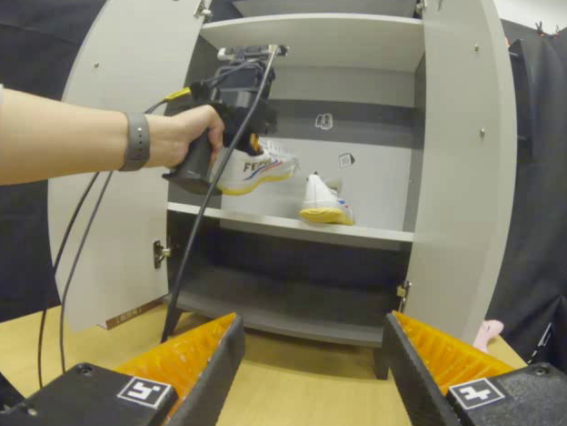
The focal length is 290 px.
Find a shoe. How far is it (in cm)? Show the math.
Position in the image: (327, 209)
Opposite edges: (304, 195), (349, 206)
Apparent span = √((349 − 304)² + (206 − 195)²) = 46 px
Actual span ≈ 7.8 cm
Distance from the camera = focal length × actual span ÷ apparent span = 290 × 7.8 ÷ 46 = 49.2 cm
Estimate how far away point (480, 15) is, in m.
0.18
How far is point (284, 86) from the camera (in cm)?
74.6
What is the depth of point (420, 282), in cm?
35.9
